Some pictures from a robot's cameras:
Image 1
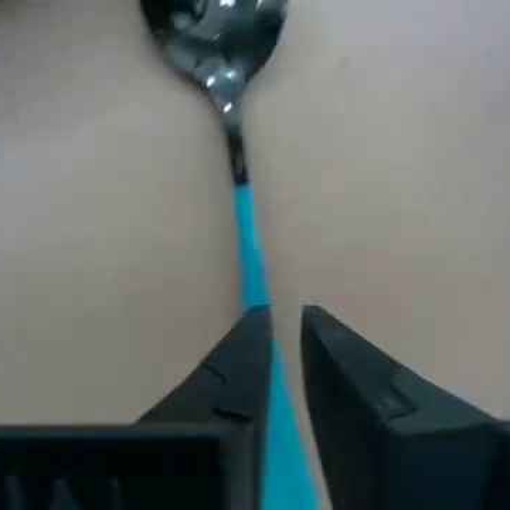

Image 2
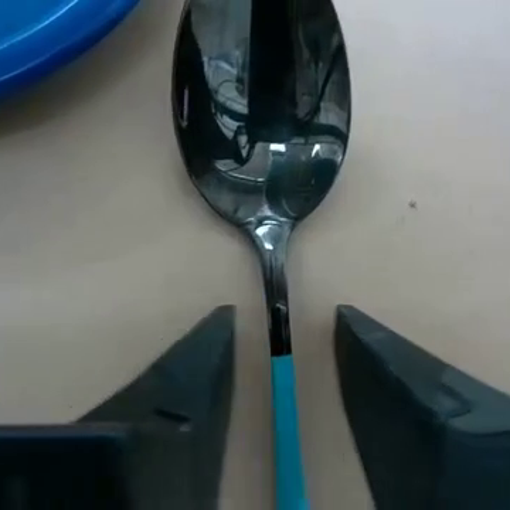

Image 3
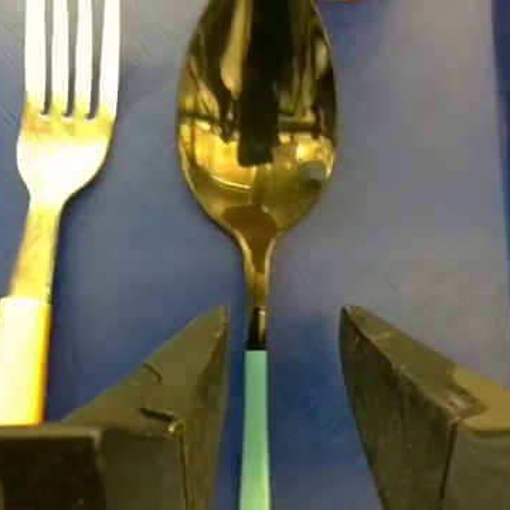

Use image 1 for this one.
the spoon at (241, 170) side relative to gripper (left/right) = left
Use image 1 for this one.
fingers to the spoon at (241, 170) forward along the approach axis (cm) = 4.3
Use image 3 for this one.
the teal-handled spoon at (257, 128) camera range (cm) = 12.3
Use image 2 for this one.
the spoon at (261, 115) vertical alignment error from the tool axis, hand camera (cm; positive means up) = 4.8
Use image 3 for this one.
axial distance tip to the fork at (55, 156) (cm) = 3.0
